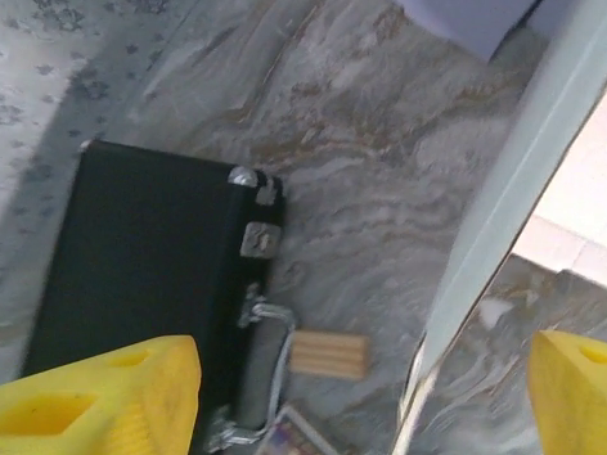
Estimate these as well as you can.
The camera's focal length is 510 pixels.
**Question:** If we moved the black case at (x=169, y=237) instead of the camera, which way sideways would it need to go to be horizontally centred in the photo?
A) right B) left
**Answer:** A)

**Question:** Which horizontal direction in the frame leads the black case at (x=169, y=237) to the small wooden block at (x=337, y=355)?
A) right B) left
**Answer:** A)

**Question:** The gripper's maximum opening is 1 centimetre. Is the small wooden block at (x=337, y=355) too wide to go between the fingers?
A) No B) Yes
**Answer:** B)

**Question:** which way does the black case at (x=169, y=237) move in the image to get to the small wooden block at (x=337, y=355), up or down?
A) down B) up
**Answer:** A)

